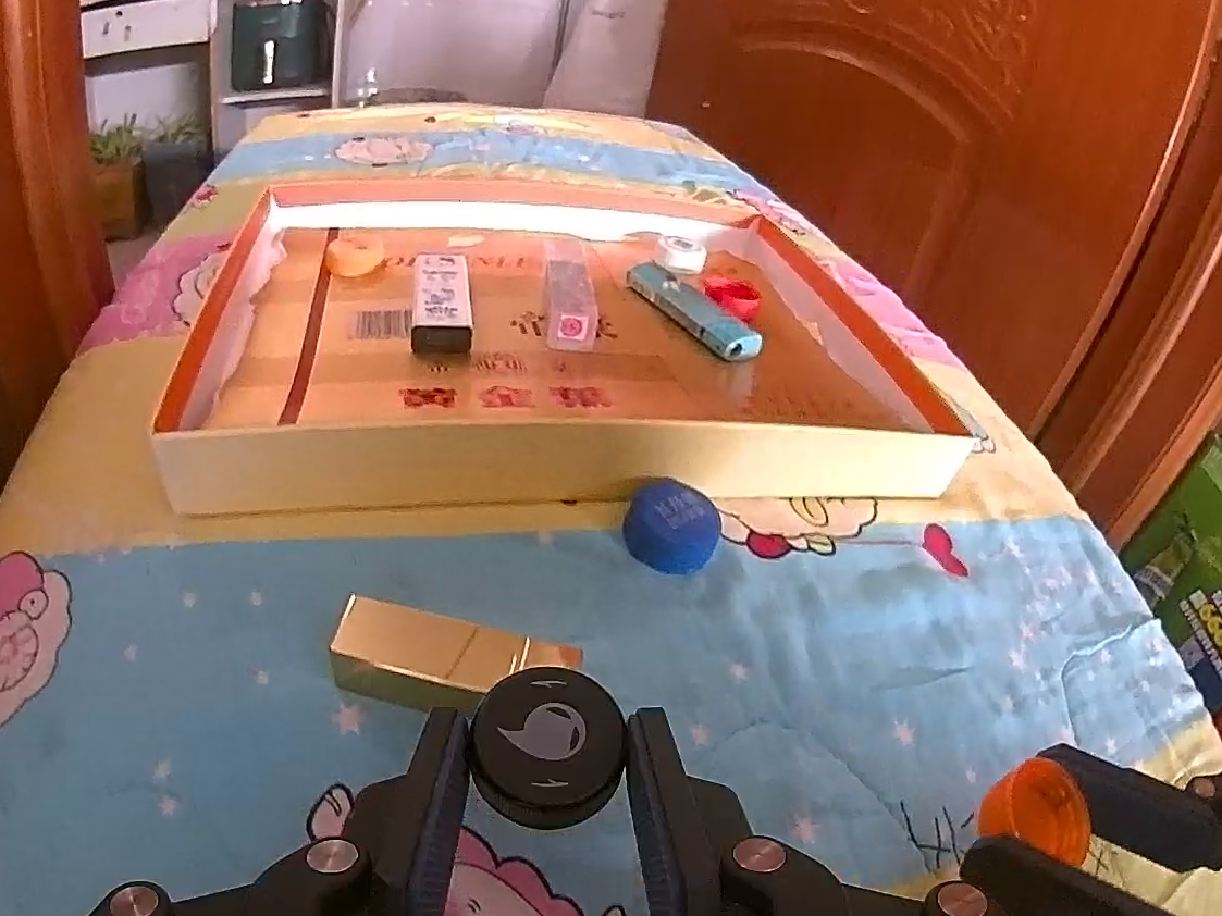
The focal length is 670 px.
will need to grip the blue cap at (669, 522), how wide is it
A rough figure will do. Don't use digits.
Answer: Three centimetres
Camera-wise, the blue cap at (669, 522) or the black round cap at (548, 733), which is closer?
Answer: The black round cap
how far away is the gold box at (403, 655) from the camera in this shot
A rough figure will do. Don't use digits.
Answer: Sixteen centimetres
